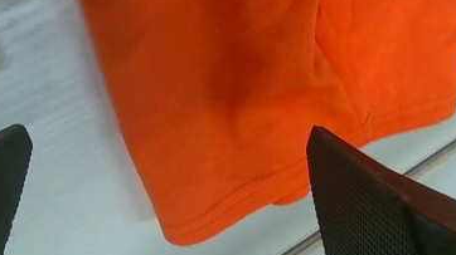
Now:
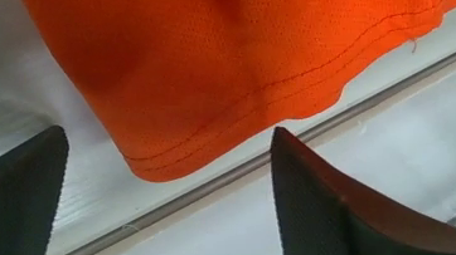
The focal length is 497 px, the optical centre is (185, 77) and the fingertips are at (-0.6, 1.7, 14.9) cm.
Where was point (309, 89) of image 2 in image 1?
[286, 182]
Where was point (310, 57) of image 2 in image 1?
[284, 159]
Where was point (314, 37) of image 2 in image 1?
[285, 145]
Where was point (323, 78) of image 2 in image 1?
[294, 174]
